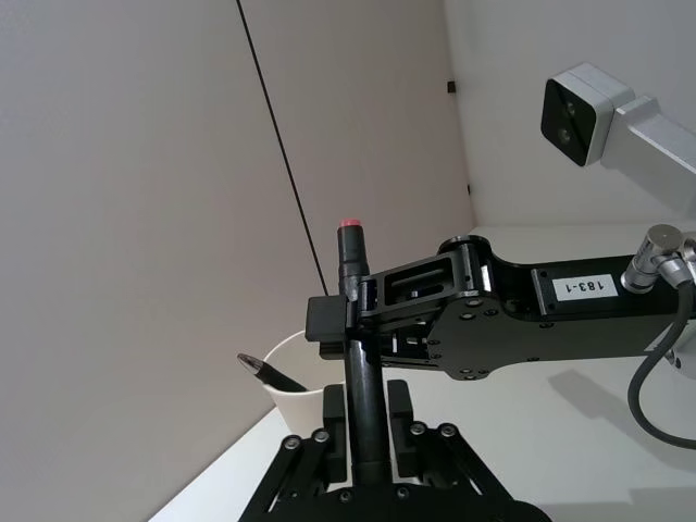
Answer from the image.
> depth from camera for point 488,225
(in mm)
Roughly 784 mm from the viewpoint.
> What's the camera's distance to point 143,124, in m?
0.344 m from the camera.
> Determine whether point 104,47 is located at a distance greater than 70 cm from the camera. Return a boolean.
False
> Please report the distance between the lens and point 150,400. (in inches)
Somewhere near 13.8 in.
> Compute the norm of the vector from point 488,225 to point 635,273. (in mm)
approx 655 mm
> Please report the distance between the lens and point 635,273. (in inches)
5.9 in or so.
